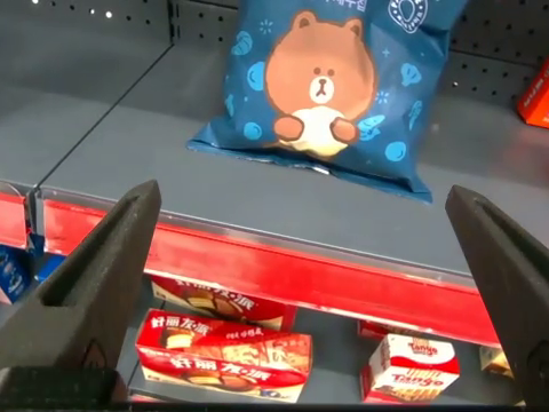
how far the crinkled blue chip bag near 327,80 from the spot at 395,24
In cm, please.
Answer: 6.4
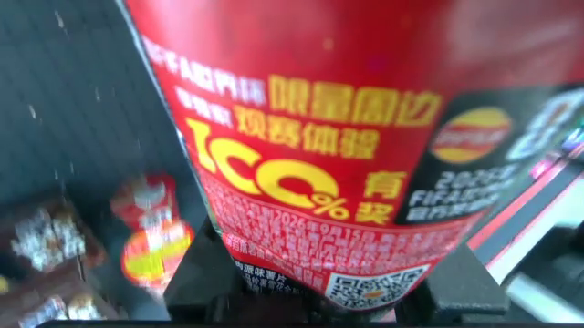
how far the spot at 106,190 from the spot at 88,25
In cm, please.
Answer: 23.7
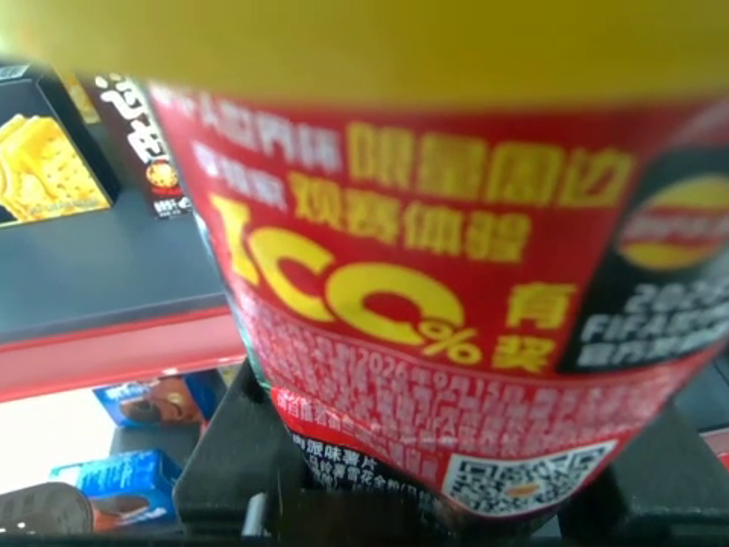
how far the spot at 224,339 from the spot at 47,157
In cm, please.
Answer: 18.7
